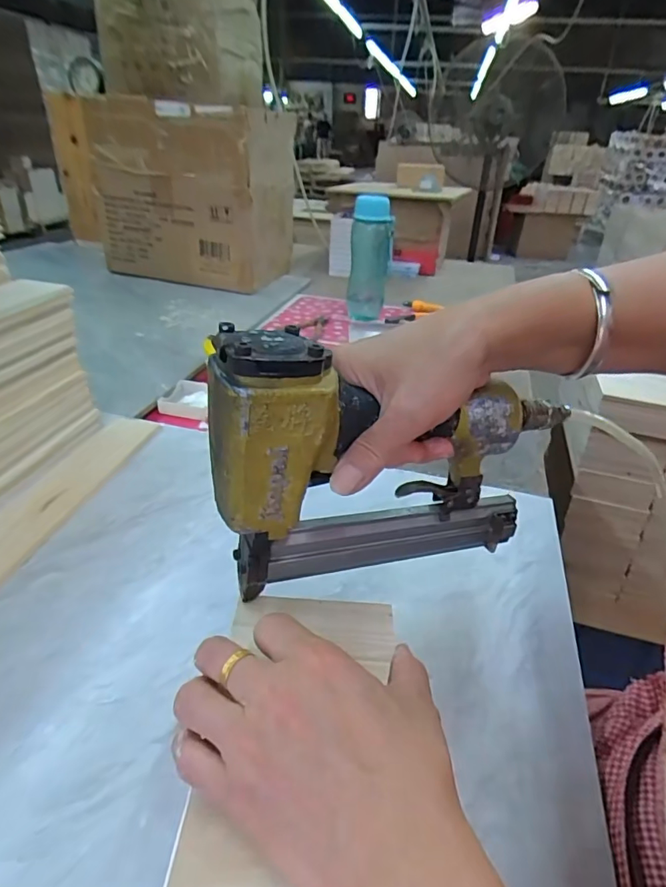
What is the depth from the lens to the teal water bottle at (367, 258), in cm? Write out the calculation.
Opposite edges: (376, 195), (362, 322)
Actual size across the line of sight ≈ 25.9 cm
Size in pixels = √((376 − 362)² + (322 − 195)²) = 128 px
Focal length ≈ 500 px
Distance = focal length × actual size ÷ size in pixels = 500 × 25.9 ÷ 128 = 101.2 cm
